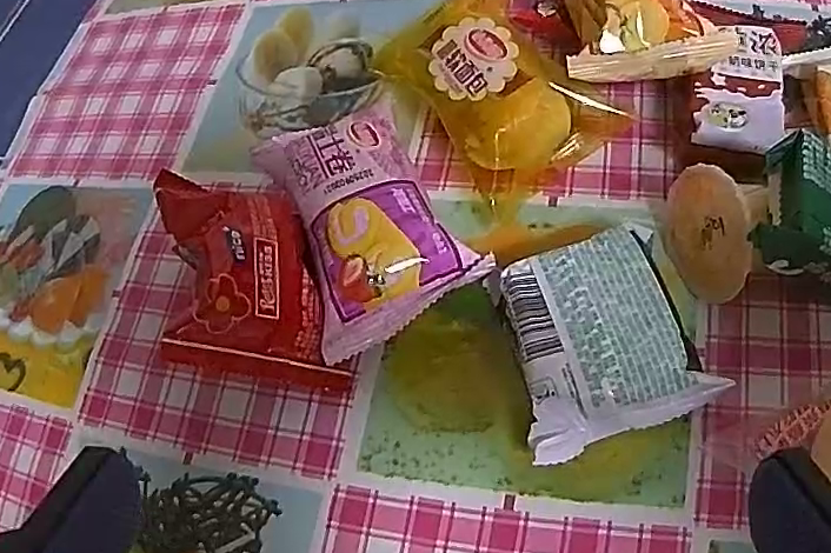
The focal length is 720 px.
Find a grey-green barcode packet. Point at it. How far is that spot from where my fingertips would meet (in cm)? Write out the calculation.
Where the fingertips would meet: at (439, 435), depth ≈ 13.1 cm
Grey-green barcode packet: at (609, 360), depth ≈ 21.8 cm
Ahead = object depth - fingertip depth = 21.8 - 13.1 = 8.7 cm
Right of the fingertips ≈ 5.2 cm
Down from the fingertips ≈ 0.0 cm
Distance = √(ahead² + right² + down²) = √(8.7² + 5.2² + 0.0²) = 10.1 cm
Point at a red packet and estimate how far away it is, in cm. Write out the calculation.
Location: (256, 318)
Opposite edges: (250, 190), (255, 379)
Size in pixels = √((255 - 250)² + (379 - 190)²) = 189 px
Real size ≈ 6.6 cm
Depth = focal length · real size / size in pixels = 720 · 6.6 / 189 = 25.1 cm
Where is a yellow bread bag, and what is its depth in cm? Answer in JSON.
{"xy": [511, 111], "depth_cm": 26.4}
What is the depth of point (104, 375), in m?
0.285
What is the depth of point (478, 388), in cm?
25.3
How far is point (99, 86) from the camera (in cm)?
38.6
